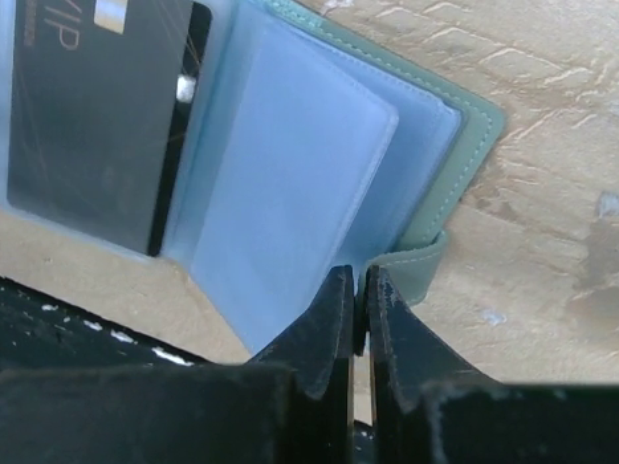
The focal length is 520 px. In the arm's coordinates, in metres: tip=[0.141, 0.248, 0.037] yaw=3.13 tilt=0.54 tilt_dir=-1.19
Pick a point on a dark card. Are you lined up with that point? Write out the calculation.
Dark card: pixel (106, 40)
Where the gripper would land: (373, 260)
Error right in the image: about -0.079 m
Error up in the image: about 0.064 m
Image right, in the arm's axes = (cos(yaw), sin(yaw)) = (cos(3.13), sin(3.13)) = (-1.000, 0.012)
Image up, in the arm's axes = (-sin(yaw), cos(yaw)) = (-0.012, -1.000)
Move = error right * image right + error up * image up = -0.079 * (-1.000, 0.012) + 0.064 * (-0.012, -1.000) = (0.078, -0.065) m
Goal = tip + move = (0.141, 0.248) + (0.078, -0.065) = (0.219, 0.183) m
Distance to move = sqrt(0.078^2 + (-0.065)^2) = 0.102 m
Lined up (within 0.02 m)? 0.102 >= 0.02, so no
